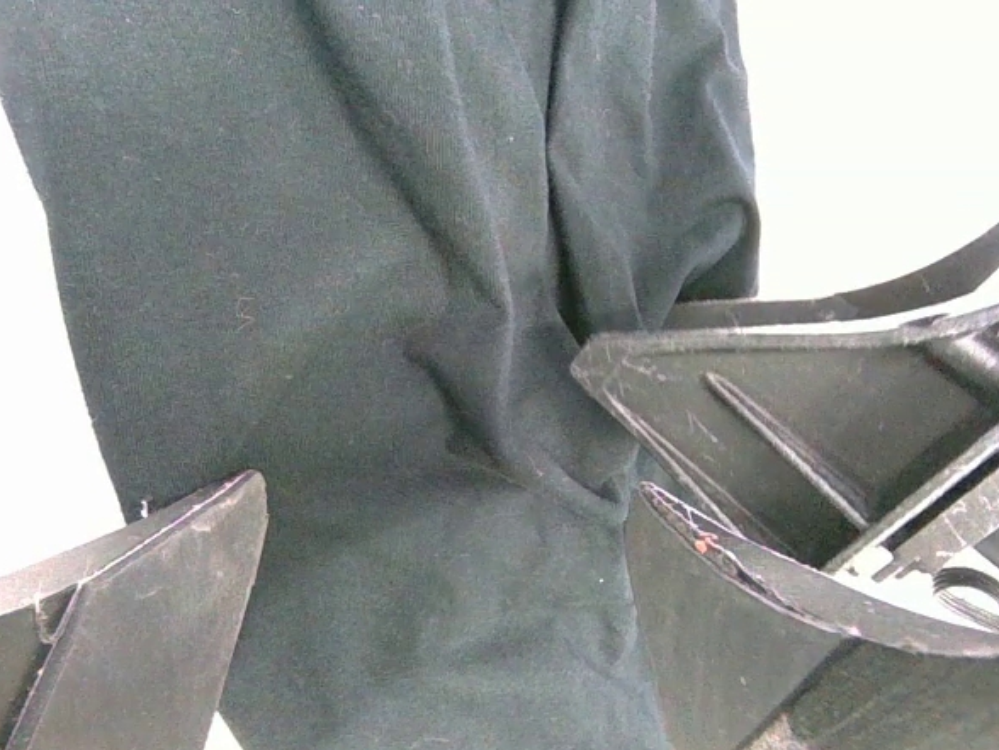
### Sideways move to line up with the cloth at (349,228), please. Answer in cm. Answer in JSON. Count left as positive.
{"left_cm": 2.1}

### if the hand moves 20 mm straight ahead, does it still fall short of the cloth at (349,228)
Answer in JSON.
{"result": true}

